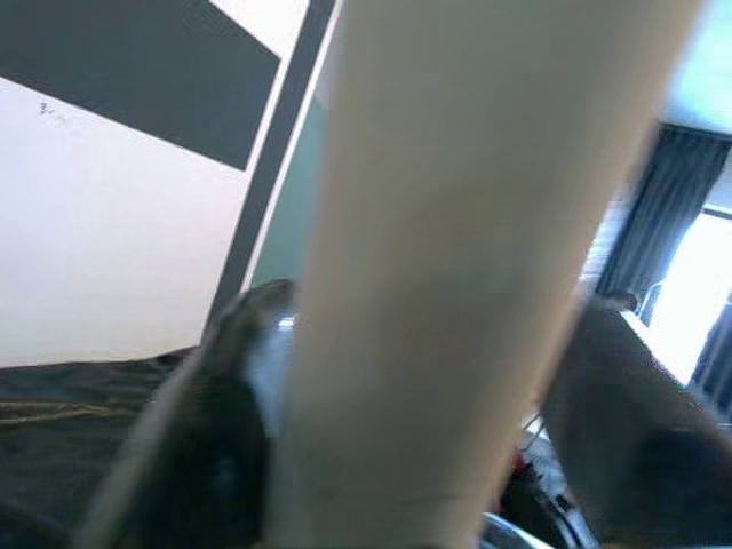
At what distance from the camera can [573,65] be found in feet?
0.173

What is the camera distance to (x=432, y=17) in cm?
5.3

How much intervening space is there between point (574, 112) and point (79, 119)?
60.3cm

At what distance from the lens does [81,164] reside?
1.745 ft

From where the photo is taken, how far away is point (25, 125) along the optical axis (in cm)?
47.4

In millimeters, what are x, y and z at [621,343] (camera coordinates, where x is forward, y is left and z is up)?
(68, -36, -10)

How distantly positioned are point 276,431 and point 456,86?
5.0cm

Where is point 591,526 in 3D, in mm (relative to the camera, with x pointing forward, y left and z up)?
(67, -32, -37)

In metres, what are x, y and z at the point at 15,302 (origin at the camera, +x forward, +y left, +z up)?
(0.499, 0.387, -0.031)

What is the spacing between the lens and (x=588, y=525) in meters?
0.067

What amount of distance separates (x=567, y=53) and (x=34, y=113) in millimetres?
584

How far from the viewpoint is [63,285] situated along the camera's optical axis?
0.542m

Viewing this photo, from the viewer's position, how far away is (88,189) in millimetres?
545

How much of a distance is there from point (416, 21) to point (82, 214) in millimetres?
605

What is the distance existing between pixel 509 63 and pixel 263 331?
4.9cm

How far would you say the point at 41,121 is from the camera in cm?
48.6

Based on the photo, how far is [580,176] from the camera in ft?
0.188

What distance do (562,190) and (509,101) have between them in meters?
0.013
